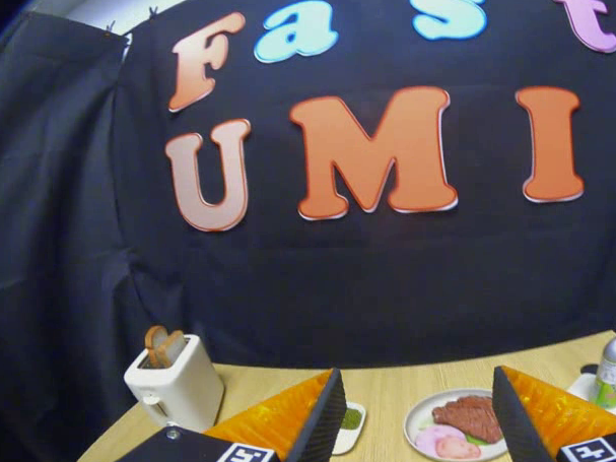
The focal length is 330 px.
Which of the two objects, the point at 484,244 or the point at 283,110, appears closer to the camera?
the point at 484,244

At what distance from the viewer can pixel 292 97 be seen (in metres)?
0.761

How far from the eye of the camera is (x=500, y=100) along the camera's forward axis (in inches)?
22.85

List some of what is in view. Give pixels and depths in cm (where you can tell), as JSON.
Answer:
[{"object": "white plate", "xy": [416, 426], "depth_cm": 44.8}, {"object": "cream toaster", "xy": [177, 385], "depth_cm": 50.8}, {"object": "small dish", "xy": [351, 421]}, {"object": "little white dish", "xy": [585, 385], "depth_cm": 38.2}]

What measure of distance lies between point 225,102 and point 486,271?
835mm

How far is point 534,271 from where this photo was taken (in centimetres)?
61.9

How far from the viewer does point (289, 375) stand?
30.15 inches

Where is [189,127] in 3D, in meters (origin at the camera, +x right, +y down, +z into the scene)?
(-0.372, -0.336, 0.901)

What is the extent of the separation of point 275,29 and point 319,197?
0.552 m

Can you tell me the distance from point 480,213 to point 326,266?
388 mm

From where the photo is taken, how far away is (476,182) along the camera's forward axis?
63.6 cm

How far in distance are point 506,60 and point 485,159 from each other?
284 millimetres

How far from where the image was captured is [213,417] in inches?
22.75

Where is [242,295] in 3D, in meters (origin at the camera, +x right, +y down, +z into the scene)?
(-0.196, 0.205, 0.925)

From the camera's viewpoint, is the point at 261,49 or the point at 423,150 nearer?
the point at 423,150

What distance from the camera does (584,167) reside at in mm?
535

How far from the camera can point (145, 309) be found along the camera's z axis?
104.4 cm

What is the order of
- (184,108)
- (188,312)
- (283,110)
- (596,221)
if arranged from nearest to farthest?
(596,221) → (283,110) → (184,108) → (188,312)
